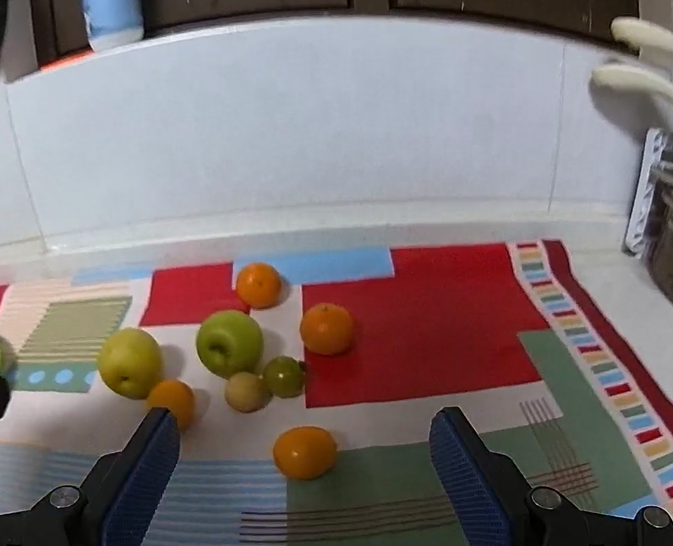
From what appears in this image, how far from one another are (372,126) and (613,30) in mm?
282

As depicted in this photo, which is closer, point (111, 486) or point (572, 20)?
point (111, 486)

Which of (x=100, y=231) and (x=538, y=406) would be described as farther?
(x=100, y=231)

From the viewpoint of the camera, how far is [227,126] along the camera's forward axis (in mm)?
375

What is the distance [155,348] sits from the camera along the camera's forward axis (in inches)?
10.83

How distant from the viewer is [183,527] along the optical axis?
0.621 feet

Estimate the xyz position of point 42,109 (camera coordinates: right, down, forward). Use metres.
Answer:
(-0.297, -0.175, 0.333)

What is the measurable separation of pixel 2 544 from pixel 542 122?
0.500 meters

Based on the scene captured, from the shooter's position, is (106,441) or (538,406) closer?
(106,441)

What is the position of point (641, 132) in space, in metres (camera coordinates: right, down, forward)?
(0.383, -0.180, 0.403)

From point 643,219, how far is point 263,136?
45.3 centimetres

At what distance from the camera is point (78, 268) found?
16.24 inches

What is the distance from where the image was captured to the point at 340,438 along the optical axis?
0.249 meters

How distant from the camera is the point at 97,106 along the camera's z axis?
344mm

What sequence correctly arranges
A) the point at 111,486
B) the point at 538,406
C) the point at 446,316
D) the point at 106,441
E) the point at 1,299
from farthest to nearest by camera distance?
the point at 1,299
the point at 446,316
the point at 538,406
the point at 106,441
the point at 111,486

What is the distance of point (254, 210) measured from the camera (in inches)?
16.56

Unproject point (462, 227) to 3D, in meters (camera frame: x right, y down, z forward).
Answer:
(0.132, -0.048, 0.429)

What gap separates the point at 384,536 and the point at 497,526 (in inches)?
5.86

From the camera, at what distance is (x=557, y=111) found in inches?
15.35

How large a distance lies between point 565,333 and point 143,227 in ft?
1.395

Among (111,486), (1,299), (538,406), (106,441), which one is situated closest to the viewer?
(111,486)

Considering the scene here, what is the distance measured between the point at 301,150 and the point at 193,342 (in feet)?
0.673

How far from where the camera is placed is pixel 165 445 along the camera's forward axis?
0.321ft
